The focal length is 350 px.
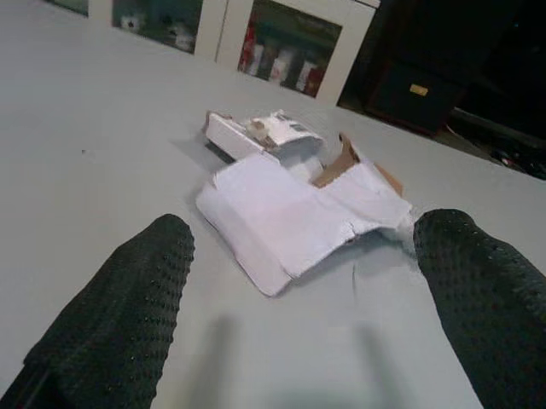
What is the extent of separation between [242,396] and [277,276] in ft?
0.226

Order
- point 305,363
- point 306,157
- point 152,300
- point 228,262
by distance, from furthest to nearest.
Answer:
point 306,157, point 228,262, point 305,363, point 152,300

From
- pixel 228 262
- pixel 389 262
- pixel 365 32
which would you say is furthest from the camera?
pixel 365 32

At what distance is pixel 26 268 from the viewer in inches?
6.62

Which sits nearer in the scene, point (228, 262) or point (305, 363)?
point (305, 363)

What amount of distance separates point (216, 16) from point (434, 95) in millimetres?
654

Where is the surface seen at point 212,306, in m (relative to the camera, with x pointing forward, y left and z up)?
(0.185, 0.034, -0.054)

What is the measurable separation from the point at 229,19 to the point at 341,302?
90.9 centimetres

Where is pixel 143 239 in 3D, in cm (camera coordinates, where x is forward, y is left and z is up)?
(8.2, 3.1, -0.8)

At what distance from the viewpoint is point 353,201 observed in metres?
0.296

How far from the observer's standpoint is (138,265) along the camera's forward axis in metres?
0.070

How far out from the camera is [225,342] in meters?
0.170

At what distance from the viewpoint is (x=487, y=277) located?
0.228 ft

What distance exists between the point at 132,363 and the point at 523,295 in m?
0.071

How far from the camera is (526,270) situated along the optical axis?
0.217ft

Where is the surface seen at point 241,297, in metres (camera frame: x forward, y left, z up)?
(0.196, 0.020, -0.053)

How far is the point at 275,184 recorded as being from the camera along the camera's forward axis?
0.812 ft

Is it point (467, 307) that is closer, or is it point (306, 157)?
point (467, 307)

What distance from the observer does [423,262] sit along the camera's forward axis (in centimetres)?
9.7

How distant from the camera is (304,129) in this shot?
13.27 inches

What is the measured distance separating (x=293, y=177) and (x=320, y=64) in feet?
2.870

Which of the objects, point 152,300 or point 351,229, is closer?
point 152,300

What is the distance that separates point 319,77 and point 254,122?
2.569 feet
